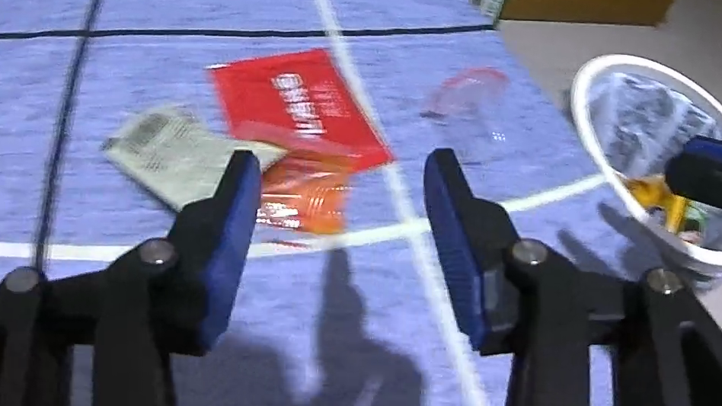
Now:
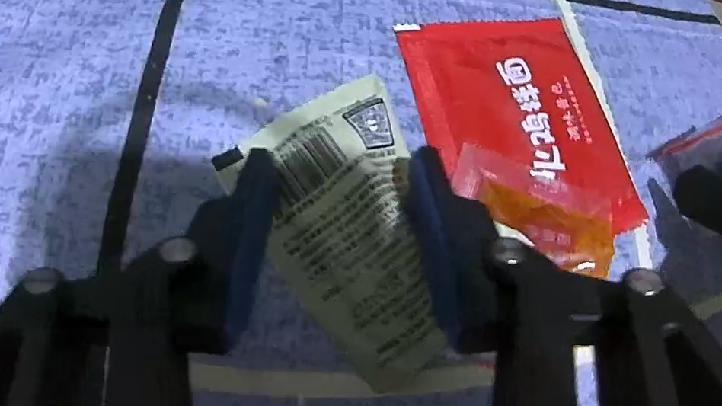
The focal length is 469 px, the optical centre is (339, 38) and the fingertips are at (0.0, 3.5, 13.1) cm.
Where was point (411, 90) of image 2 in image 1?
[218, 99]
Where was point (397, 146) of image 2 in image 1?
[203, 126]
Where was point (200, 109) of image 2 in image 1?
[93, 121]
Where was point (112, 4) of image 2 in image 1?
[39, 71]
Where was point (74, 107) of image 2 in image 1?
[23, 126]
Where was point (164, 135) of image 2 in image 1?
[74, 135]
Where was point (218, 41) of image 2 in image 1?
[102, 85]
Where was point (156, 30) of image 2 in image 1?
[66, 82]
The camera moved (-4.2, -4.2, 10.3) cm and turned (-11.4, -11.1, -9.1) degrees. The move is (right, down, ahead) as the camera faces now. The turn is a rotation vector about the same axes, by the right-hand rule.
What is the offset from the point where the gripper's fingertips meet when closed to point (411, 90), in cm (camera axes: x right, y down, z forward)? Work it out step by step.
Match in image 1: (218, 99)
Lens distortion: too large to triangulate
Estimated depth ≈ 15.5 cm
Right of the camera = (x - centre x) × depth / focal length = (411 - 339) × 15.5 / 469 = 2.4 cm
Down from the camera = (y - centre y) × depth / focal length = (90 - 38) × 15.5 / 469 = 1.7 cm
Offset = (right, down, depth) - fingertips = (2.4, 1.7, 15.5) - (0.0, 3.5, 13.1) = (2.4, -1.8, 2.4) cm
Between the fingers? no
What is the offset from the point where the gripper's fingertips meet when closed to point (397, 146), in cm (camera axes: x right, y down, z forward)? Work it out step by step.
Match in image 1: (203, 126)
Lens distortion: small
Without the rotation = (203, 126) rotated by (11.4, 11.1, 9.1) degrees = (294, 16)
Disparity in y = 16 - 146 = -130 px
Pixels from centre = 16 - 38 = -22 px
Depth = (focal length × move down - pixels from centre × move ahead) / disparity = (469 × (-4.2) - (-22) × 10.3) / (-130) = (-1969.8 - (-226.6)) / (-130) = -1743.2 / (-130) = 13.4 cm
Right of the camera = (x - centre x) × depth / focal length = (397 - 339) × 13.4 / 469 = 1.7 cm
Down from the camera = (y - centre y) × depth / focal length = (146 - 38) × 13.4 / 469 = 3.1 cm
Offset = (right, down, depth) - fingertips = (1.7, 3.1, 13.4) - (0.0, 3.5, 13.1) = (1.7, -0.4, 0.3) cm
Between the fingers? yes
